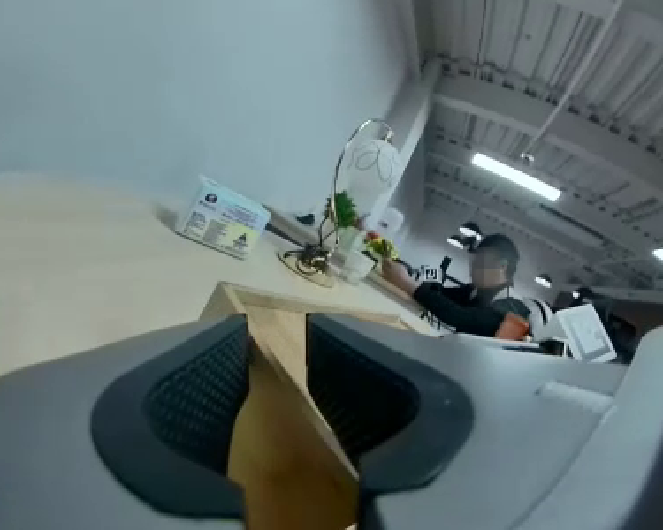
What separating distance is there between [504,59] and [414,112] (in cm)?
113.6

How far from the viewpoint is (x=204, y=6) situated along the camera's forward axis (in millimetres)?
547

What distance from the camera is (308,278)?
0.576 metres

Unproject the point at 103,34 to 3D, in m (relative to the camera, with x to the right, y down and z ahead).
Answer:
(-0.615, -0.601, 0.377)

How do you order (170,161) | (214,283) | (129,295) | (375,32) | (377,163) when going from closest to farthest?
1. (129,295)
2. (214,283)
3. (377,163)
4. (170,161)
5. (375,32)

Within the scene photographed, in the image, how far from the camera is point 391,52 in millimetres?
1856

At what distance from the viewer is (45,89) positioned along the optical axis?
0.345m

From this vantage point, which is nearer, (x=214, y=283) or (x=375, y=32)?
(x=214, y=283)

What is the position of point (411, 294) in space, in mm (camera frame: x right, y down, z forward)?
(350, 134, 1224)

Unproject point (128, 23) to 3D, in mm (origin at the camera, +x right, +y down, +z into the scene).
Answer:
(-565, -660, 409)

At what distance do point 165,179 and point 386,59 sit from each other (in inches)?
81.10

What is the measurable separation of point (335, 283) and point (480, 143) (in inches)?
174.71

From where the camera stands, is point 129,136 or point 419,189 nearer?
point 129,136

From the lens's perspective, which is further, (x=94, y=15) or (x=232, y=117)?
(x=232, y=117)

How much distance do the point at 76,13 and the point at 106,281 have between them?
78.0 cm

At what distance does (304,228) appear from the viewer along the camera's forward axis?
158.1 cm

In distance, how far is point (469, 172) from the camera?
14.906 ft

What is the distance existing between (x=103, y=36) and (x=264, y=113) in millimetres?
807

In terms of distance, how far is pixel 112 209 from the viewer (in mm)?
303

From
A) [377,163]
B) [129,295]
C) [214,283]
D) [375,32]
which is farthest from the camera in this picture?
[375,32]

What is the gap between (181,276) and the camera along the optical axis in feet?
0.936

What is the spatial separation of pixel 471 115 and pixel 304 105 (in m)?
3.065

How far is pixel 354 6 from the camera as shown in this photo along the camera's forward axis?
1144 millimetres
